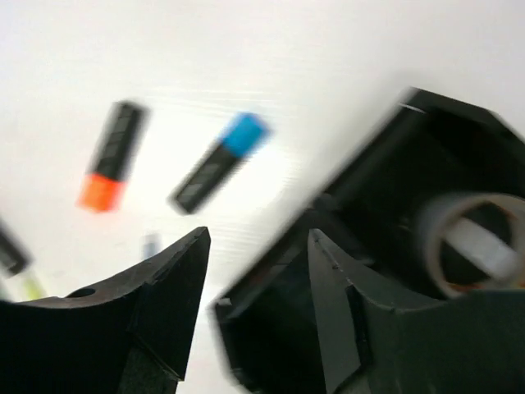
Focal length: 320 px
width of the blue-capped highlighter @ (219, 161):
2.5 cm.
depth to the blue-capped highlighter @ (219, 161):
27.9 cm.
true length of the blue-capped highlighter @ (219, 161):
10.7 cm.
depth reading for the orange-capped highlighter @ (111, 157):
29.4 cm.
range to the black organizer tray:
20.7 cm.
